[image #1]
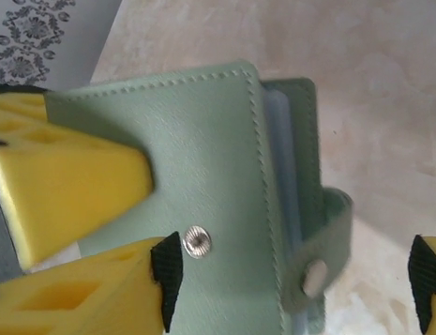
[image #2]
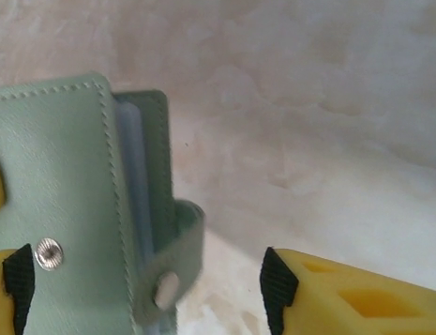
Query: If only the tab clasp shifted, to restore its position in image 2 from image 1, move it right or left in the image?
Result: Left.
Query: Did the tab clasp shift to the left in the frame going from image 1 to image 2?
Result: Yes.
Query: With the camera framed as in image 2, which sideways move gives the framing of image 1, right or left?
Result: Left.
